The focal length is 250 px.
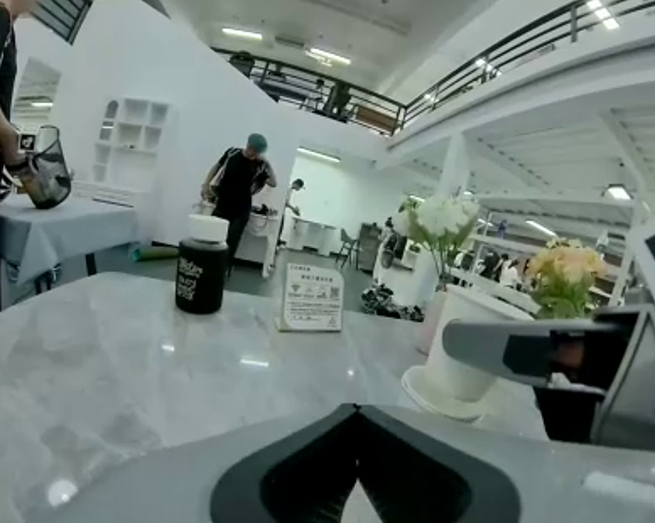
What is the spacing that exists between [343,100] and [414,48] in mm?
2017

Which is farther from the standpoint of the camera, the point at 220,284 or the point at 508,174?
the point at 508,174

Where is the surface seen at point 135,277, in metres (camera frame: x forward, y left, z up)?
(0.473, 0.399, -0.027)

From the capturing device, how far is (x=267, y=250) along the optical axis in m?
3.155

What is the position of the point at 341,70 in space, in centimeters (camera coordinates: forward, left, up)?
(534.8, -24.4, 456.8)

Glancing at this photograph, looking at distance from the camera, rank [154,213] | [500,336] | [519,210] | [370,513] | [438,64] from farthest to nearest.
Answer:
[438,64], [154,213], [519,210], [370,513], [500,336]

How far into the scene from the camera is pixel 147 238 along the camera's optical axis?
9.555 feet

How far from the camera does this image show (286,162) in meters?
3.316

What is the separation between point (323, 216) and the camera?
5192 millimetres

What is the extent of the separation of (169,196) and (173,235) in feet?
1.585

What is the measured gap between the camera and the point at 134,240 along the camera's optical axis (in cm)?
125.0

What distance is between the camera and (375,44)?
458.3cm

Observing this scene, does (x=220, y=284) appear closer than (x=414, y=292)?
Yes

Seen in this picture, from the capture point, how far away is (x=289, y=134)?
10.744 feet

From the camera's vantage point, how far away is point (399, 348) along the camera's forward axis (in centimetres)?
45.1

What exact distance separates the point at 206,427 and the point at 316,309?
27.5 centimetres

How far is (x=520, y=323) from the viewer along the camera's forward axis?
0.343ft

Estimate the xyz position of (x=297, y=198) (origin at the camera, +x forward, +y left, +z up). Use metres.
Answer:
(5.019, 0.591, 1.254)

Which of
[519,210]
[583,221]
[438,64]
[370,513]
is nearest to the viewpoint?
[370,513]

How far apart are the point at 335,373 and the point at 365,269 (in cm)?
501.4

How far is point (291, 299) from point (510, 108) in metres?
2.766

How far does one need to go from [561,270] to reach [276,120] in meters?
3.574

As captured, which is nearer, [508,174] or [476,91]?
[476,91]
